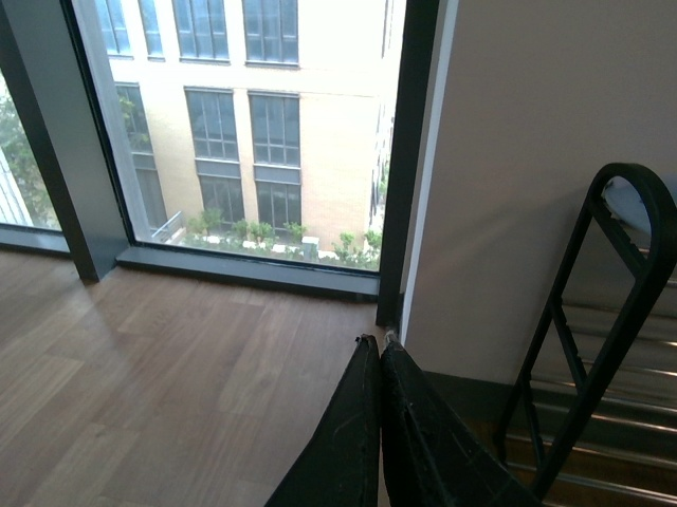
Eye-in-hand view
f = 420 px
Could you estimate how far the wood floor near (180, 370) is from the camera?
Looks like 89.4 cm.

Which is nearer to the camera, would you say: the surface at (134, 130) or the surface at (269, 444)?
It's the surface at (269, 444).

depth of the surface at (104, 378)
Roughly 87.0 cm from the viewpoint.

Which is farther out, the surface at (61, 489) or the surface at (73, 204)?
It's the surface at (73, 204).

